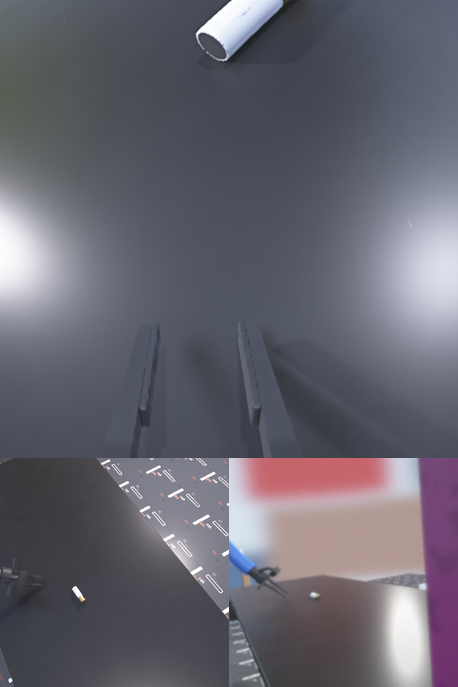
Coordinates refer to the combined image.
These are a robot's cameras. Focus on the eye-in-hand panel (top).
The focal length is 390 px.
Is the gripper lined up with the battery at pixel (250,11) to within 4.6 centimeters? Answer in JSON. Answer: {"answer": false}
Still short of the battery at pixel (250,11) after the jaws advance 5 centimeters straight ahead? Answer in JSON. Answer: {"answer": true}
